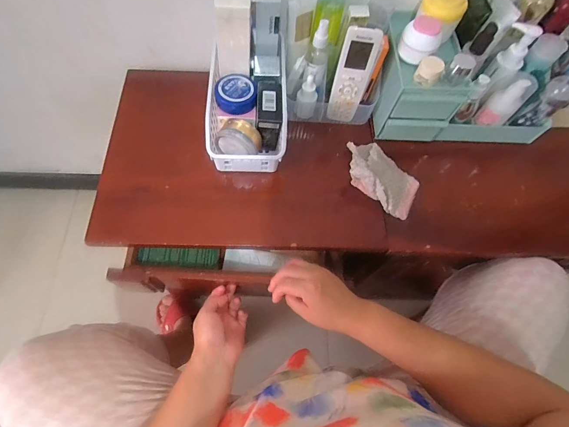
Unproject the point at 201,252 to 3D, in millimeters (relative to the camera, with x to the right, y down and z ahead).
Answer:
(-146, 67, 551)

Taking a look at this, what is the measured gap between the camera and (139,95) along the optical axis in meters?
0.589

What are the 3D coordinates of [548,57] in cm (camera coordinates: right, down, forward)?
(41.4, -24.5, 55.0)

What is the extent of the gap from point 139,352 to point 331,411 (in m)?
0.306

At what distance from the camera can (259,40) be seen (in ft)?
1.760

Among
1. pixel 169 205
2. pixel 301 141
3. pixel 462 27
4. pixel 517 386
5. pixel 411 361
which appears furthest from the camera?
pixel 301 141

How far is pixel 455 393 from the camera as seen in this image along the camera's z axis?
0.376 meters

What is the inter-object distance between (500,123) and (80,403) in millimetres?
763

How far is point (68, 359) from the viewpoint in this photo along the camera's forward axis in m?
0.413

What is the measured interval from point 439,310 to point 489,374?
201mm

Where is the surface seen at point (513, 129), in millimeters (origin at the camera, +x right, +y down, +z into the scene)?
(395, -144, 596)

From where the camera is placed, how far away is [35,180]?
958 millimetres

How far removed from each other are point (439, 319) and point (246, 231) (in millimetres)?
350

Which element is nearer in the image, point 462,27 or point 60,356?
point 60,356

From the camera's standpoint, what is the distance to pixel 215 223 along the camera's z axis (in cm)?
51.4

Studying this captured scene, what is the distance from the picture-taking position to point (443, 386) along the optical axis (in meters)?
0.383

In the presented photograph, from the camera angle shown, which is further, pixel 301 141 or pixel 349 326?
pixel 301 141

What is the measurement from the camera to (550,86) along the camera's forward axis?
0.543 metres

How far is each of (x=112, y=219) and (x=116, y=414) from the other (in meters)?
0.271

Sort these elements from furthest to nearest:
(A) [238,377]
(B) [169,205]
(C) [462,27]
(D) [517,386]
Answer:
(A) [238,377] > (C) [462,27] > (B) [169,205] > (D) [517,386]

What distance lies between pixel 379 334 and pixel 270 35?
1.569 ft

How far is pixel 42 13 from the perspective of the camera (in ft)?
2.072

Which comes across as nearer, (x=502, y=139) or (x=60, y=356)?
(x=60, y=356)
